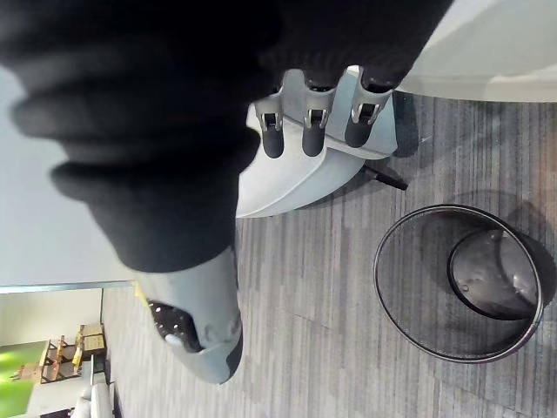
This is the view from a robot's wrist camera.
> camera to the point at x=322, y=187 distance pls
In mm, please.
About 614 millimetres
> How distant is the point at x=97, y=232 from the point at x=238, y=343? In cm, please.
About 161.3 centimetres
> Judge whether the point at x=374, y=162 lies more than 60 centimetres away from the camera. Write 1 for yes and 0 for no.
1
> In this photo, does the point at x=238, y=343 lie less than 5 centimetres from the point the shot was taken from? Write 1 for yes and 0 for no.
0
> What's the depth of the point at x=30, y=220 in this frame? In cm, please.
About 126.3 centimetres
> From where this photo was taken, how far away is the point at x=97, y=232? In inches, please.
About 55.6 inches
